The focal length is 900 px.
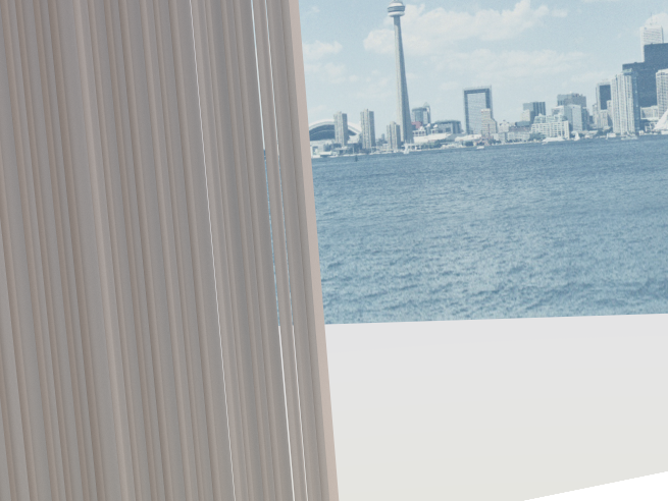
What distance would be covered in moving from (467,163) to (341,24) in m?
6.58

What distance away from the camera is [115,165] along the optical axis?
66.5 inches

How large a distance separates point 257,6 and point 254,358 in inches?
26.4

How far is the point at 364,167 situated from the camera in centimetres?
3178

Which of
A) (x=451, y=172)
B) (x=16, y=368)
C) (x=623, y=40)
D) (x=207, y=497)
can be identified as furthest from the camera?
(x=451, y=172)

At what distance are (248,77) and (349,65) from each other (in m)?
30.4

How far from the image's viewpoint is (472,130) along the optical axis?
30552 millimetres

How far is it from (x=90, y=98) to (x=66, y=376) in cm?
51

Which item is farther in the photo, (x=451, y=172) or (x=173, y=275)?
(x=451, y=172)

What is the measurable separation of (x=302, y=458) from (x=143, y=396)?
1.14 feet

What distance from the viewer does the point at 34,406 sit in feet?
5.53

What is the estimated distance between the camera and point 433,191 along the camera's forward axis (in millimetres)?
31194

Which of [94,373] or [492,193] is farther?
[492,193]

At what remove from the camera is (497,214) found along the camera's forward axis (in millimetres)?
30673

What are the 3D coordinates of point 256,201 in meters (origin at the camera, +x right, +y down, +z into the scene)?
(-0.15, -0.09, 1.73)

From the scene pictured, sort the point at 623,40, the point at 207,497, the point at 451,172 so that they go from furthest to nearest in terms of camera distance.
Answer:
the point at 451,172, the point at 623,40, the point at 207,497

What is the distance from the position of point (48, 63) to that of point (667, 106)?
29.7m

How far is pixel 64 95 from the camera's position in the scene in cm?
164

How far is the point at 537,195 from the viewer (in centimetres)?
3019

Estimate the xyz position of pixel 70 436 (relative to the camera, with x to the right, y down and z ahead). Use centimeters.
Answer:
(-48, 34, 170)

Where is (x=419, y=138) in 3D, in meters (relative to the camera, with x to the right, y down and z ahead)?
(2.97, -3.87, 31.10)

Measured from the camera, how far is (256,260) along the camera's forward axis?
1.75 m

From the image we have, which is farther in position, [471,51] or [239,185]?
[471,51]
